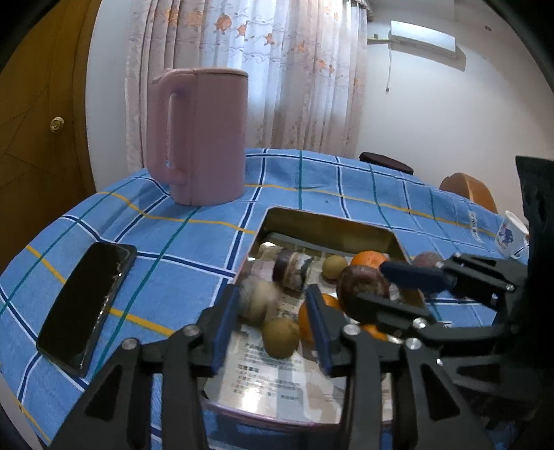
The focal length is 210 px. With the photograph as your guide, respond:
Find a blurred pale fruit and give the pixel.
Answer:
[258,301]

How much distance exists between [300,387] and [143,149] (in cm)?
87.0

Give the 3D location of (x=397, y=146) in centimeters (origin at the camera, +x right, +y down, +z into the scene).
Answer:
(150.7, -108.0, 202.9)

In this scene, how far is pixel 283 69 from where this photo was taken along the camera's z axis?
1.063 metres

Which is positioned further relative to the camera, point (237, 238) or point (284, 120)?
point (284, 120)

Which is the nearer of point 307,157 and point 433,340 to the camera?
point 433,340

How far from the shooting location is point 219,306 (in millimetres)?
97

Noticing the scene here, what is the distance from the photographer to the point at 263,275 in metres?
0.205

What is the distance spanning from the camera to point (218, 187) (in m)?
0.315

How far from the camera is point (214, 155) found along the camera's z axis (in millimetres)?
287

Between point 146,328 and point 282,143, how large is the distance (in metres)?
1.399

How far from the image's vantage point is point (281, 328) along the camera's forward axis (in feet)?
0.432

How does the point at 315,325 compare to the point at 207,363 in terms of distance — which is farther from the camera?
the point at 315,325

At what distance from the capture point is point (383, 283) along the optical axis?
4.98 inches

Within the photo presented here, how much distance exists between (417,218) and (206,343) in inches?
17.19

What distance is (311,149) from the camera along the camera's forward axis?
5.336ft

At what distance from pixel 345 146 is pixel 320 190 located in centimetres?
205.1

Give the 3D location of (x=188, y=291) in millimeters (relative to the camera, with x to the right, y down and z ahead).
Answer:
(-74, 50, 177)
